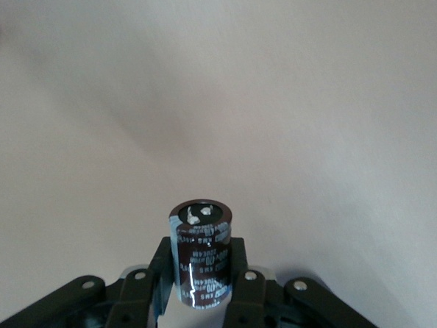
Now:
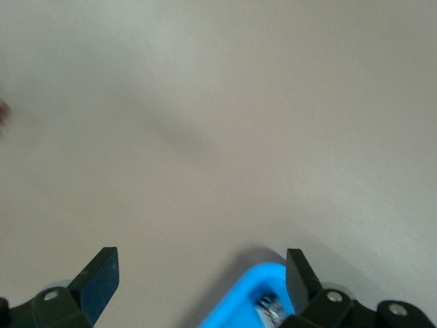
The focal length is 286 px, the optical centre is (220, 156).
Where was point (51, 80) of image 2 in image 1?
[69, 7]
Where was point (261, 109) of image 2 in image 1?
[359, 112]
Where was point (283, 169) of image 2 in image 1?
[363, 193]
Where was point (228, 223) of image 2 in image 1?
[276, 240]
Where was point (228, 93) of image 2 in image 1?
[320, 79]
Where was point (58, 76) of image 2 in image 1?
[80, 4]
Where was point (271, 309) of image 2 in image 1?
out of view
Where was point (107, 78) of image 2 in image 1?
[153, 21]
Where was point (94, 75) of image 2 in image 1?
[134, 13]
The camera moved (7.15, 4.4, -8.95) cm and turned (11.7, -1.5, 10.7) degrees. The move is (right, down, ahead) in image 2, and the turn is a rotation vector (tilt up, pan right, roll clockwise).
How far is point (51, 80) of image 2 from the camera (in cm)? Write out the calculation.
Match in image 1: (69, 7)
Lens distortion: small
Without the rotation = (69, 7) rotated by (-11.7, 1.5, -10.7) degrees = (71, 103)
Disparity in y = 103 − 80 = 23 px
Pixels from centre = 103 − 156 = -53 px
Depth = (focal length × move down − pixels from centre × move ahead) ÷ disparity = (286 × 4.4 − (-53) × (-8.95)) ÷ 23 = (1258.4 − 474.35) ÷ 23 = 784.05 ÷ 23 = 34.1 cm
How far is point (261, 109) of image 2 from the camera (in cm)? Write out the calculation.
Match in image 1: (359, 112)
Lens distortion: small
Without the rotation = (359, 112) rotated by (-11.7, 1.5, -10.7) degrees = (360, 145)
Disparity in x = 360 − 261 = 99 px
Pixels from centre = 360 − 220 = 140 px
Depth = (focal length × move right − pixels from centre × move ahead) ÷ disparity = (286 × 7.15 − 140 × (-8.95)) ÷ 99 = (2044.9 − (-1253)) ÷ 99 = 3297.9 ÷ 99 = 33.3 cm
